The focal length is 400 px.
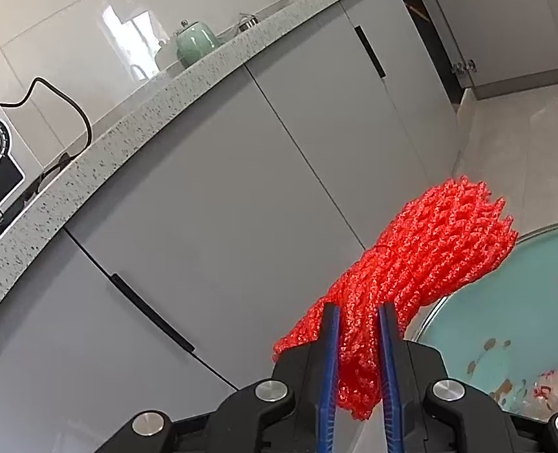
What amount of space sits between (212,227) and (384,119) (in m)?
0.576

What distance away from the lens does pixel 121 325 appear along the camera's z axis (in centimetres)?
45.7

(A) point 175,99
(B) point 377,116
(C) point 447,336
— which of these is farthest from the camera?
(B) point 377,116

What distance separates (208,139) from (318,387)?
52.6 centimetres

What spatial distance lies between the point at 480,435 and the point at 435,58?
5.903 ft

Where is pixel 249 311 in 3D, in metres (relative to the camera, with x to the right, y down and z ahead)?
(-0.047, 0.128, 0.600)

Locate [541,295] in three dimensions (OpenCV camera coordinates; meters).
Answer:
(0.191, 0.053, 0.246)

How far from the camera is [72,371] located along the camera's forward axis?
40.2 centimetres

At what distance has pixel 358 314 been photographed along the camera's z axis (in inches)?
4.80

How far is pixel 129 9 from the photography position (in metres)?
1.071

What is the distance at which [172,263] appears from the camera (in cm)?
51.7

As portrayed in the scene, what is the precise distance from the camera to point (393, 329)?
0.100 m

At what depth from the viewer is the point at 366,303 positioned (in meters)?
0.124

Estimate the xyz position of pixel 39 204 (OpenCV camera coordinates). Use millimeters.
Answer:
(-264, -21, 378)

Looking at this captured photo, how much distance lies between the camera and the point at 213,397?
0.535 m

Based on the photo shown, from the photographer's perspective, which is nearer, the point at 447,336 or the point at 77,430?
the point at 447,336

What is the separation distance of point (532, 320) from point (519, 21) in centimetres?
157.4

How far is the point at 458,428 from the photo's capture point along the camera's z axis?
0.063 m

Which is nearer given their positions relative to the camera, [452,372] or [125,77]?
[452,372]

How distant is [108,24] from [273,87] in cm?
72.5

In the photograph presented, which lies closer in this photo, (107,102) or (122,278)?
(122,278)

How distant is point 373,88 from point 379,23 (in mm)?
235

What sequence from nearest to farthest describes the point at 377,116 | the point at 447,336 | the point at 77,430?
the point at 447,336, the point at 77,430, the point at 377,116
